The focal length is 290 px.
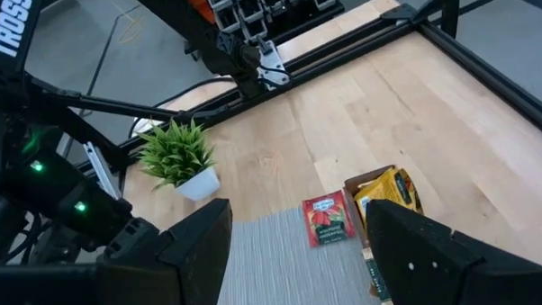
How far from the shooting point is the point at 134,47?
3.44 m

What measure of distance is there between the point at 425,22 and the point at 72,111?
2.404 ft

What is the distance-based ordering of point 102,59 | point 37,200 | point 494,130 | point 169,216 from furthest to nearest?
point 102,59, point 169,216, point 494,130, point 37,200

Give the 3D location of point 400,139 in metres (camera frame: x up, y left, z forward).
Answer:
(0.022, -0.209, 0.472)

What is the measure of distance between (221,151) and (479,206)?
0.45m

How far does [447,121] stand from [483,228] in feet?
0.58

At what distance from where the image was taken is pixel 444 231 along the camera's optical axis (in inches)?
2.91

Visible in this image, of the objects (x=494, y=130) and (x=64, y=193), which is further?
(x=494, y=130)

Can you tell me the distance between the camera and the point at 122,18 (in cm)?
420.3

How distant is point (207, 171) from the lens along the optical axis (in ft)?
1.66

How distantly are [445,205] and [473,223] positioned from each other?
0.04 metres

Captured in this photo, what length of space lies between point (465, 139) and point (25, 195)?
1.808 ft

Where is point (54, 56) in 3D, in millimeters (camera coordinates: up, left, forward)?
(1311, 2952, 3944)

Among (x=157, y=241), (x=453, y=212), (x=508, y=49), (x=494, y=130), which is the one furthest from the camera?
(x=508, y=49)

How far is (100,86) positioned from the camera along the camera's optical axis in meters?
3.15

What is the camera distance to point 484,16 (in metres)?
1.72

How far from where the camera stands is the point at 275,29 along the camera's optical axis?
235.5 cm

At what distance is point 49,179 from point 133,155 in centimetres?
44.0

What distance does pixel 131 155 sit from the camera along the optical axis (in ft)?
2.35

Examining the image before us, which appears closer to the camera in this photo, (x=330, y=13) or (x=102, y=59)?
(x=330, y=13)

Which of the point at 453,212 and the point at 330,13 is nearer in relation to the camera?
the point at 453,212

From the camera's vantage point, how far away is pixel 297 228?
44.6 centimetres

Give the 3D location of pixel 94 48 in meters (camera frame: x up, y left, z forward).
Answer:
(1.349, 2.279, 3.753)
